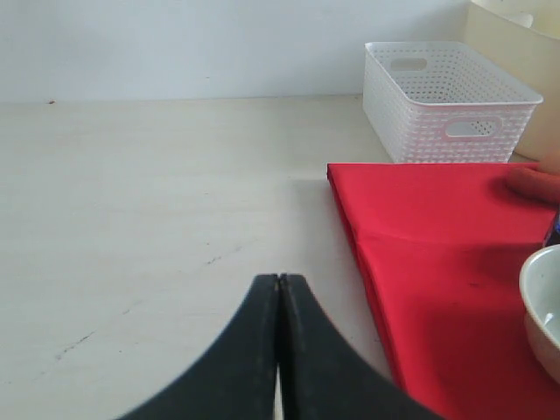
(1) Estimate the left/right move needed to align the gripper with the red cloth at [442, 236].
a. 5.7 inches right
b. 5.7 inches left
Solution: a.
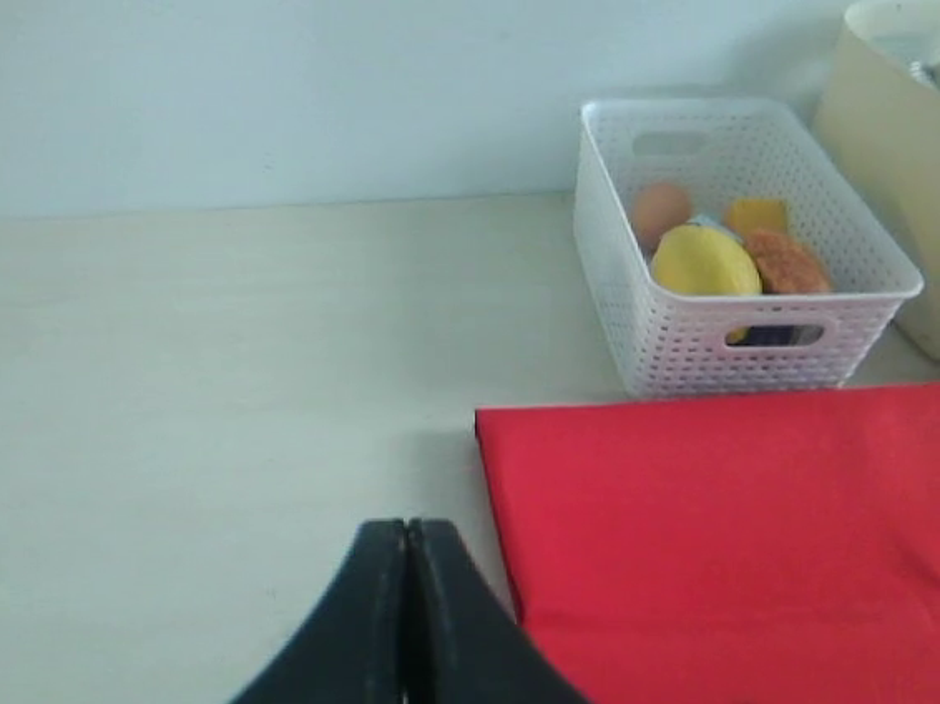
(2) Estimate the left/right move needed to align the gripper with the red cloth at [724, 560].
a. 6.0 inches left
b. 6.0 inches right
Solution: b.
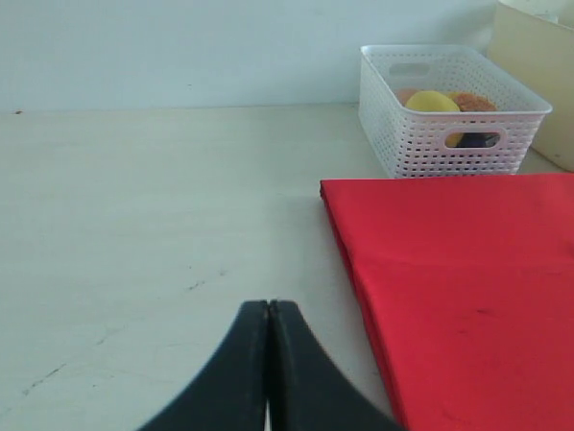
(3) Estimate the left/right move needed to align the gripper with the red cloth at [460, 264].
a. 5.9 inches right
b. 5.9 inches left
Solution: a.
